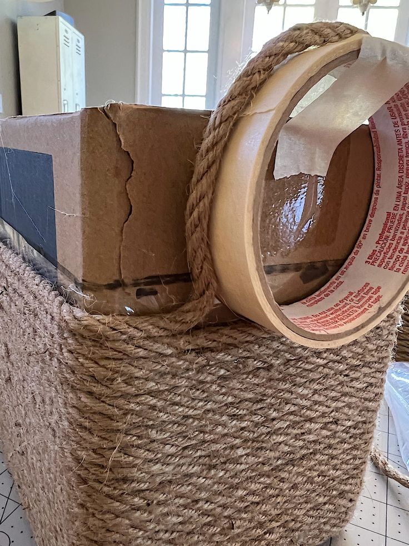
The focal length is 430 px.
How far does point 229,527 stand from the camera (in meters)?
0.47

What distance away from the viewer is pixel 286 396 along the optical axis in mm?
463

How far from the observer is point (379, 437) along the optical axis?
797 millimetres

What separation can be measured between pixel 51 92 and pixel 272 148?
246 cm

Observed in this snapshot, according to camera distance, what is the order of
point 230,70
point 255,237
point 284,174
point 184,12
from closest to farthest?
point 255,237
point 284,174
point 230,70
point 184,12

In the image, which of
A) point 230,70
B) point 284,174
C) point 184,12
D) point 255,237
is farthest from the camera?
point 184,12

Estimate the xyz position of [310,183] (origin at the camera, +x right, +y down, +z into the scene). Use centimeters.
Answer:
(10, -9, 42)

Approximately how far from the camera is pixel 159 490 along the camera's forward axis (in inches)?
15.9

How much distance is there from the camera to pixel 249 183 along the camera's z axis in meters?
0.30

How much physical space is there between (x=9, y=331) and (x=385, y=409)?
737 millimetres

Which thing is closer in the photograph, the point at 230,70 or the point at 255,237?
the point at 255,237

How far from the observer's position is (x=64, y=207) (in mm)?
359

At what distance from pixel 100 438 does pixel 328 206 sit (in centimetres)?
31

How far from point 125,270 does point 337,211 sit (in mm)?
238

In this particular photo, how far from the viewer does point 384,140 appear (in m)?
0.44

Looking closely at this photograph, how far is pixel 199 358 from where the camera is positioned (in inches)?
15.3

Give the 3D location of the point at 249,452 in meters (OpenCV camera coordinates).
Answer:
(0.05, 0.19, 0.45)

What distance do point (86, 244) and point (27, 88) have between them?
8.21 feet

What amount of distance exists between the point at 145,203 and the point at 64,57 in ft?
8.14

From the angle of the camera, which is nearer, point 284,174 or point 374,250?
point 284,174

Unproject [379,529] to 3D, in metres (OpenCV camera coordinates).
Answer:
(0.24, 0.35, 0.59)

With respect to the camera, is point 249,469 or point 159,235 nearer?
point 159,235

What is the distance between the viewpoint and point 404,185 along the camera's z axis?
1.45 feet
